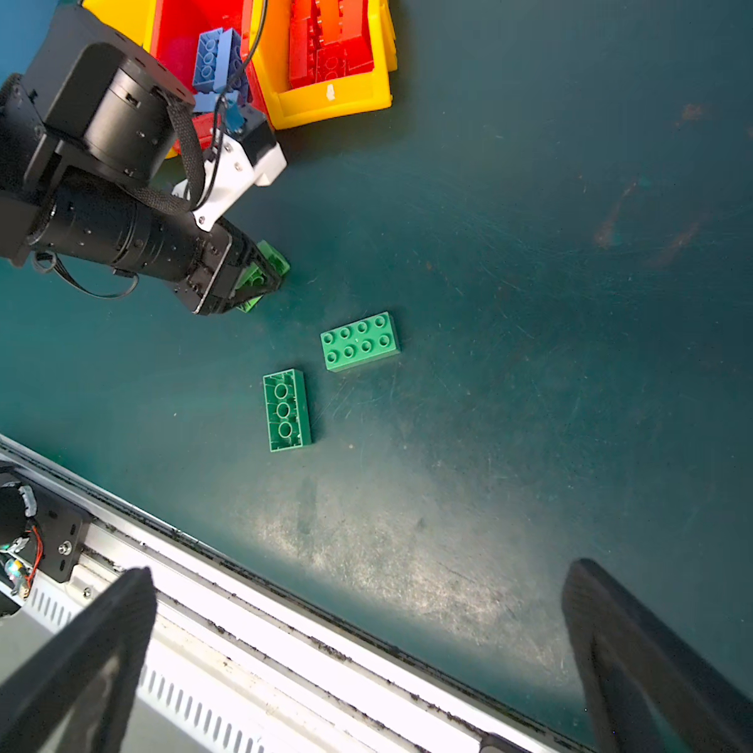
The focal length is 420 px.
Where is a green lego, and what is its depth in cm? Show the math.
Location: (356, 343)
Edge pixels: (323, 352), (395, 332)
Apparent size = sqrt((395 - 323)^2 + (352 - 332)^2) = 75 px
Actual size: about 6.3 cm
Depth = focal length * actual size / apparent size = 420 * 6.3 / 75 = 35.3 cm
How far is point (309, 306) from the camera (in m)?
0.401
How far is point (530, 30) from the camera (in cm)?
37.3
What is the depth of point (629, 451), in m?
0.295
